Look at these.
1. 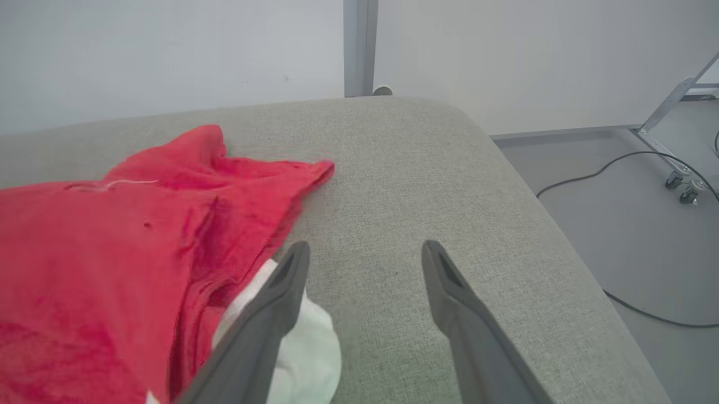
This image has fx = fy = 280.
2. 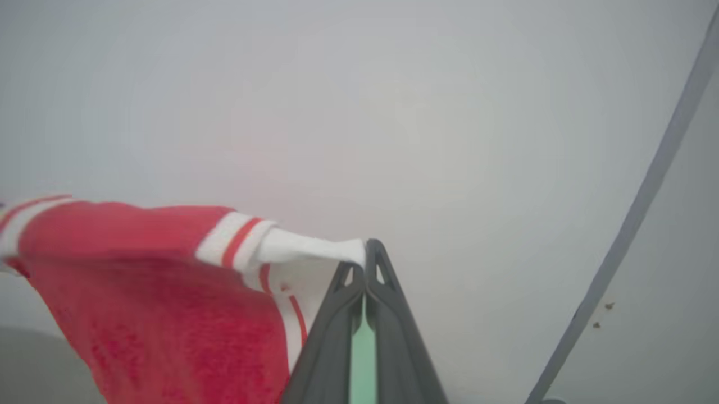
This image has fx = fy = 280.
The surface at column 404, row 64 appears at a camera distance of 0.302 m.
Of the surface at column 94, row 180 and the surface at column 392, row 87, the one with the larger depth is the surface at column 94, row 180.
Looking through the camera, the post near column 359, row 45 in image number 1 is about 0.454 m away.
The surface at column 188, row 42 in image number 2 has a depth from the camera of 0.321 m.
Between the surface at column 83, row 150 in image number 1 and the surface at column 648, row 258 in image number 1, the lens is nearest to the surface at column 83, row 150 in image number 1.
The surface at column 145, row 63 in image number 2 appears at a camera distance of 0.325 m.
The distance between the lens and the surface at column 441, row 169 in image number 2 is 0.300 m.
